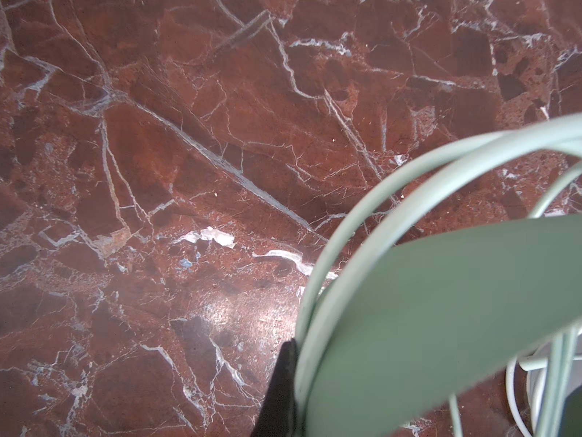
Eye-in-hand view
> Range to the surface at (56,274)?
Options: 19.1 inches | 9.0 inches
9.0 inches
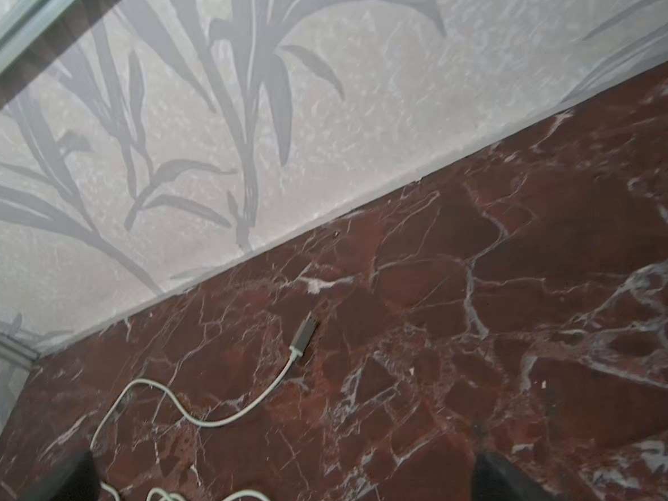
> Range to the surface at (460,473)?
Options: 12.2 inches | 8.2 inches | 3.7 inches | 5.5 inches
12.2 inches
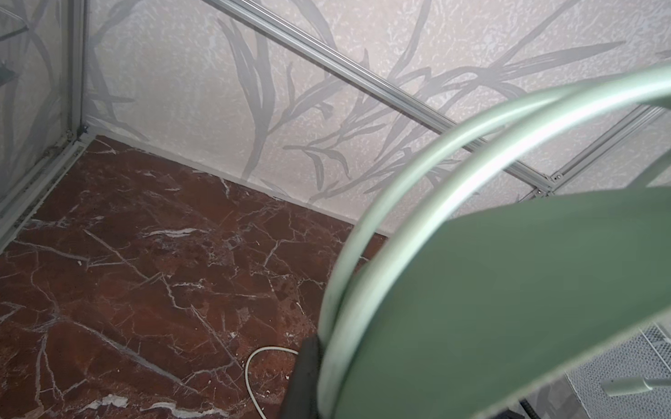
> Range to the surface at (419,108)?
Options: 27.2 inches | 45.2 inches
27.2 inches
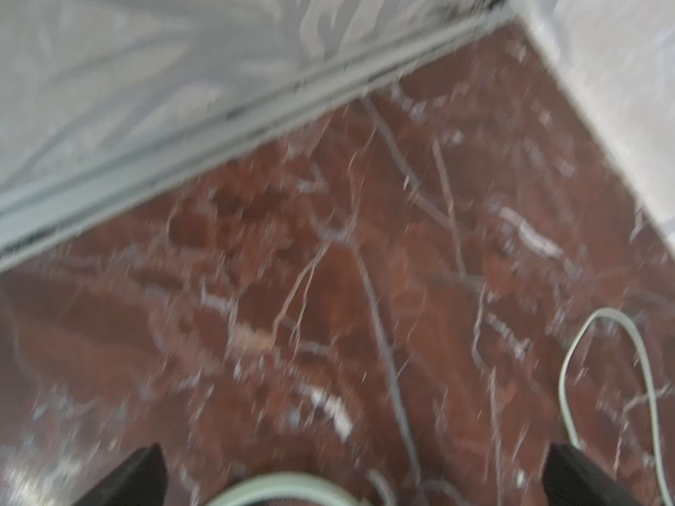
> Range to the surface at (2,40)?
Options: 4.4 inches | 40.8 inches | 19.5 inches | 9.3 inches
9.3 inches
